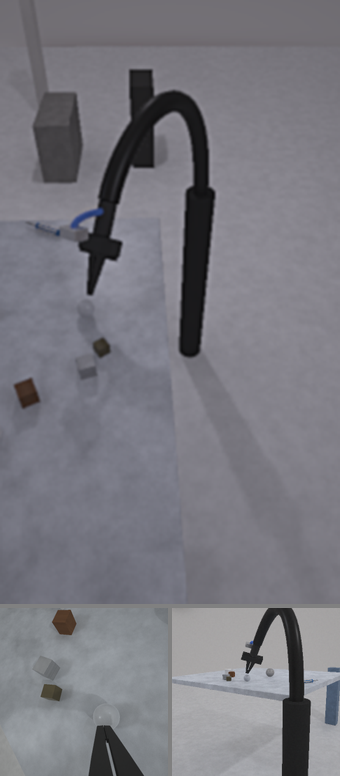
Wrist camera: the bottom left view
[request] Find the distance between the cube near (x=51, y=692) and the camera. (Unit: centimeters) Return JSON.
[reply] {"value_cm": 19.8}
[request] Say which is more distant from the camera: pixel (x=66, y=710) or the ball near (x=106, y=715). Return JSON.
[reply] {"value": "pixel (x=66, y=710)"}
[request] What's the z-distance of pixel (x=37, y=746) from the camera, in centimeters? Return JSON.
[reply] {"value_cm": 20.4}
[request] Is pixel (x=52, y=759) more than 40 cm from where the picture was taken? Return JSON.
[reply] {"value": false}
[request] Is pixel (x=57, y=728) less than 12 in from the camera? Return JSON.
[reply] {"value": true}
